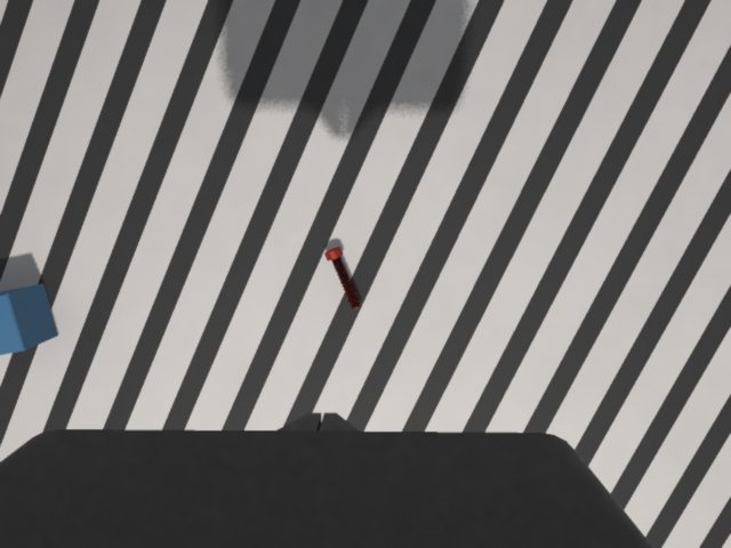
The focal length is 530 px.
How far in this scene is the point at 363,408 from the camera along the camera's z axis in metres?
0.30

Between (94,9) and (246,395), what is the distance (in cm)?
21.6

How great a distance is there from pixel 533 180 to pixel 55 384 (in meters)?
0.29

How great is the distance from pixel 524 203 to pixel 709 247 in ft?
0.33

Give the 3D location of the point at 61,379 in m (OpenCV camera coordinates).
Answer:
(-0.171, 0.059, 0.296)

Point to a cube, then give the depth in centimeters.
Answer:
(25,319), 26.8 centimeters

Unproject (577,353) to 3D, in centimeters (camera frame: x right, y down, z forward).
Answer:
(11.6, 4.3, 28.8)

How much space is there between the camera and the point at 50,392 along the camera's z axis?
29.8 cm

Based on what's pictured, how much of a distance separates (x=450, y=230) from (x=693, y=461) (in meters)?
0.19

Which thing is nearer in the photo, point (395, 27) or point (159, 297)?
point (395, 27)

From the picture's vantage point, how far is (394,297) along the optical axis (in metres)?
0.29

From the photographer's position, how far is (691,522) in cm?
30.2

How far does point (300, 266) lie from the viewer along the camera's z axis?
0.28 meters

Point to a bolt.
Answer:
(343, 275)

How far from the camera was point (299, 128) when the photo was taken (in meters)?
0.27

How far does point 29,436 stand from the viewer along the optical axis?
11.89 inches

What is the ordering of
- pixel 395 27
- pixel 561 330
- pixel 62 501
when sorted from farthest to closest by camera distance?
pixel 561 330 → pixel 395 27 → pixel 62 501

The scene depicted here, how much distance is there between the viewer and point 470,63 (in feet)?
0.88

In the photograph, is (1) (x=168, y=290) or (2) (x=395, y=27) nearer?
(2) (x=395, y=27)
